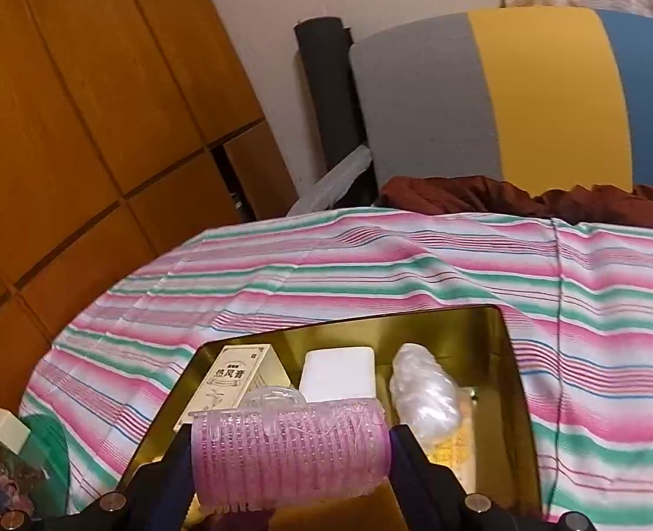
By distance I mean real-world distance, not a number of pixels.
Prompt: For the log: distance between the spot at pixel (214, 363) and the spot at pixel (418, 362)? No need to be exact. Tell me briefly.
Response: approx 20 cm

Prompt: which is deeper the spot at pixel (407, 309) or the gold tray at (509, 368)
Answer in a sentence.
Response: The spot at pixel (407, 309), it's more distant.

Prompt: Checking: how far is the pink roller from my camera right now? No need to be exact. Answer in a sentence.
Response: That's 10 cm.

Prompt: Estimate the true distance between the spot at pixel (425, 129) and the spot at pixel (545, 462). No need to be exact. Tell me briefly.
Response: 92 cm or so.

